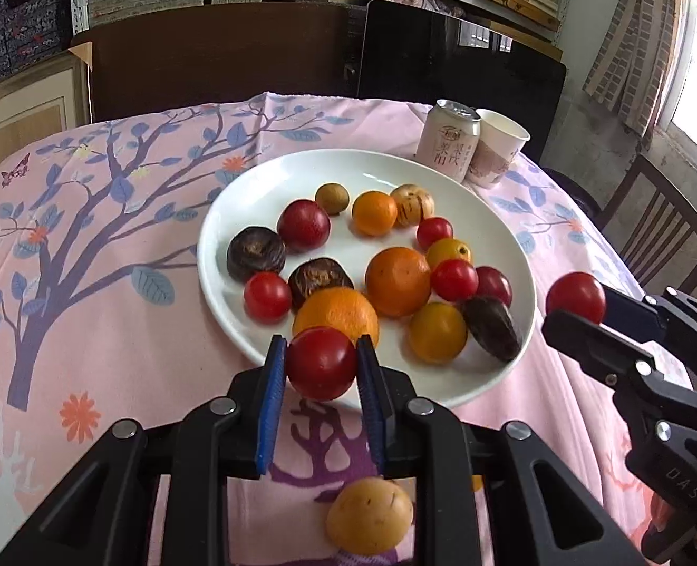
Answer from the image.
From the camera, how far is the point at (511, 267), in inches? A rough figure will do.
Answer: Roughly 10 inches.
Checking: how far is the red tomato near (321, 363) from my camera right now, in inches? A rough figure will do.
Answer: Roughly 4 inches.
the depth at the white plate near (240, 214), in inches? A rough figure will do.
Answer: Roughly 9 inches.
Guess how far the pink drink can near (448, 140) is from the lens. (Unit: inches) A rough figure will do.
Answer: Roughly 12 inches.
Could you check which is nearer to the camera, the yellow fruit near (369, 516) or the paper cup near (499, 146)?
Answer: The yellow fruit.
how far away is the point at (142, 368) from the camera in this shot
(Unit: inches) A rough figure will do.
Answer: Roughly 7 inches.
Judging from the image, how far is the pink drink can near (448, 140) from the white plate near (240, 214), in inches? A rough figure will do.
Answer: Roughly 9 inches.
